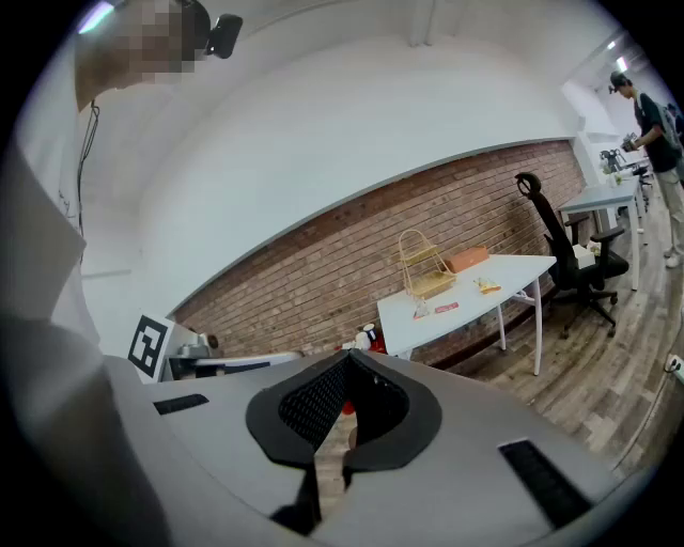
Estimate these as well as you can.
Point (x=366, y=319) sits 109.5 cm from the camera.
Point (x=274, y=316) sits 118.6 cm from the camera.
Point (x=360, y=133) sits 84.1 cm from the camera.
